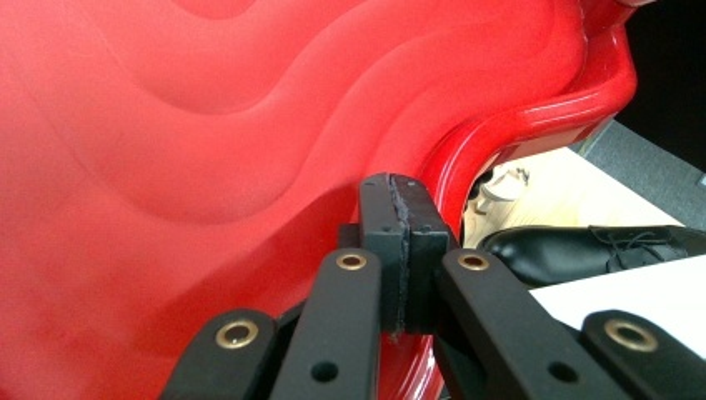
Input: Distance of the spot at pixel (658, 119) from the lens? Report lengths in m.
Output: 1.229 meters.
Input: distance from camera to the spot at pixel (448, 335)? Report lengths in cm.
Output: 7.5 centimeters.
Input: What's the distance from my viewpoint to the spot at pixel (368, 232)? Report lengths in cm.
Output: 7.8 centimeters.
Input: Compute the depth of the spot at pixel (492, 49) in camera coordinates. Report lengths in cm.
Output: 14.7 centimeters.
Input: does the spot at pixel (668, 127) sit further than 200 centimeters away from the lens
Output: No.
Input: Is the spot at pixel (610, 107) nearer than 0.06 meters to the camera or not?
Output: No.
